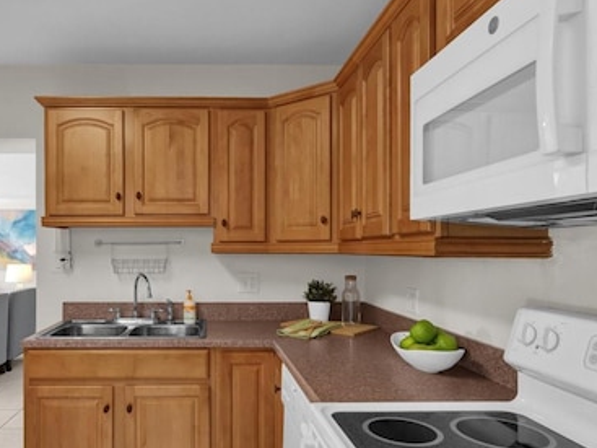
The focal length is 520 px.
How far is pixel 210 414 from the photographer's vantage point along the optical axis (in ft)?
7.70

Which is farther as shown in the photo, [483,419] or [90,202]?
[90,202]

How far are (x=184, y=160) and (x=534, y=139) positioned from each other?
81.4 inches

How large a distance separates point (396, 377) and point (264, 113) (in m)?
1.64

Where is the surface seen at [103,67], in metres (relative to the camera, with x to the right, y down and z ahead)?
(-1.16, -0.93, 2.96)

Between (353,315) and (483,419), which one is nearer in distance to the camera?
(483,419)

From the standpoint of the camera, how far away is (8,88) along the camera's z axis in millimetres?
2877

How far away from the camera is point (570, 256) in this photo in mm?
1484

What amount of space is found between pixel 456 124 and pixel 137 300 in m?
2.21

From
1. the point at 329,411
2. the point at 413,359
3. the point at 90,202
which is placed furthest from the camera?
the point at 90,202

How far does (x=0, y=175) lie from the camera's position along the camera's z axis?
5.93 metres

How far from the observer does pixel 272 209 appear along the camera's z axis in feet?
9.27

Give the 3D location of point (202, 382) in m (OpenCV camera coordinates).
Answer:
(-0.45, 0.74, 2.34)

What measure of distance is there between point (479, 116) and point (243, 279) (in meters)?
2.11

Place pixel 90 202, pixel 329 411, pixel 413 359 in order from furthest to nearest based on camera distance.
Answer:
pixel 90 202
pixel 413 359
pixel 329 411

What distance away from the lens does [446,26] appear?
60.0 inches

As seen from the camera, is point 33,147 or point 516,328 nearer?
point 516,328

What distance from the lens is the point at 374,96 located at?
2059 millimetres

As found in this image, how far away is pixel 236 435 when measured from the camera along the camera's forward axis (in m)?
2.36

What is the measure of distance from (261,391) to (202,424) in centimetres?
32

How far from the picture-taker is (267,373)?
238cm

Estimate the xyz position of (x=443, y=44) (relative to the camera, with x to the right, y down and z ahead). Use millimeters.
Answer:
(389, -494, 1555)

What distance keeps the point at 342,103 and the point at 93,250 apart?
1628mm
